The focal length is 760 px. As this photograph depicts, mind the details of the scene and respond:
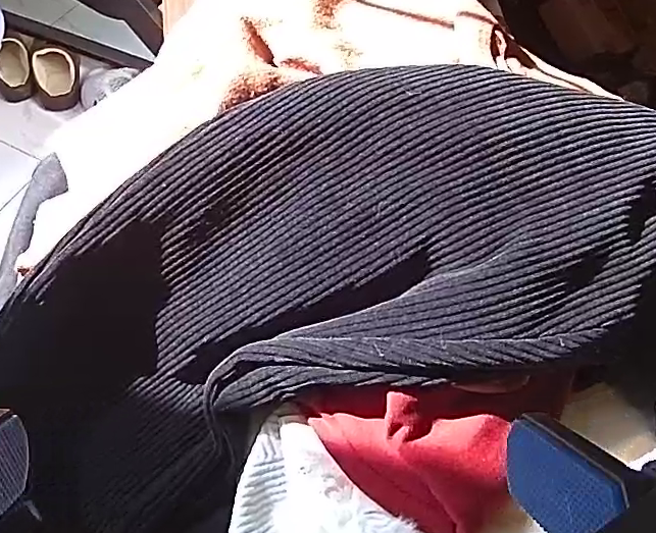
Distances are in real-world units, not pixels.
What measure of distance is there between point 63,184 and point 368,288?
0.271 meters

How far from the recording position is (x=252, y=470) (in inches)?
19.60

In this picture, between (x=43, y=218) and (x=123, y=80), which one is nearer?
(x=43, y=218)

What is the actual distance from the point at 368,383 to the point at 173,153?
0.680 ft

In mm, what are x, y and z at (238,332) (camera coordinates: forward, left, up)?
(513, 61, -45)

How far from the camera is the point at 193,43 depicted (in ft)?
1.916

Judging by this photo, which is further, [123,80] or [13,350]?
[123,80]

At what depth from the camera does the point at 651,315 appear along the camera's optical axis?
1.666 ft

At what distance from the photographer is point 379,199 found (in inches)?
19.24

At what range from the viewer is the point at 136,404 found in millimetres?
525

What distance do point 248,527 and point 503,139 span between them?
308 mm

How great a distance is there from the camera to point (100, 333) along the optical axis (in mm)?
525

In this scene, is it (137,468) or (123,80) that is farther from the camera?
(123,80)

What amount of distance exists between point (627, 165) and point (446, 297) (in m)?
0.175

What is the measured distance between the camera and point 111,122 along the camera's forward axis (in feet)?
1.873

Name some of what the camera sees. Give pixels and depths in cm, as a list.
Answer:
- red garment (415,442): 47.0 cm
- ribbed black sweater (395,238): 48.6 cm

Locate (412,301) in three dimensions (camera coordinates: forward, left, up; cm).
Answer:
(47.5, -5.3, -2.2)

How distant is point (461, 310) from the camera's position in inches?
18.28
